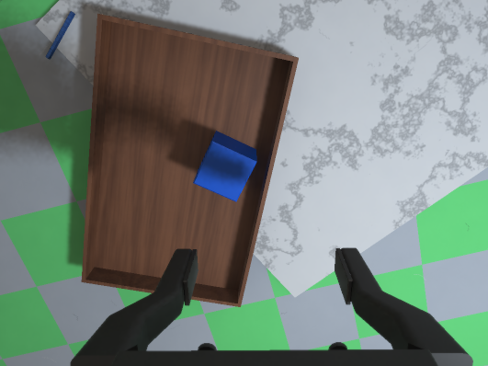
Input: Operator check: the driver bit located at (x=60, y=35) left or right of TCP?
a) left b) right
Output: a
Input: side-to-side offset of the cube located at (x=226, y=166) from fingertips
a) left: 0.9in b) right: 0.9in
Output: a
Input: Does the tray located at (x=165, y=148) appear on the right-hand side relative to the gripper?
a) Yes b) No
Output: b
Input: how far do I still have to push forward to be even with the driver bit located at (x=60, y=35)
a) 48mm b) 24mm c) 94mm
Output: c
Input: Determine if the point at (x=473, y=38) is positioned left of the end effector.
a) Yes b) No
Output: b
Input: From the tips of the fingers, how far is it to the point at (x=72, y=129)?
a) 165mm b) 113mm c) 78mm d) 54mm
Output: a
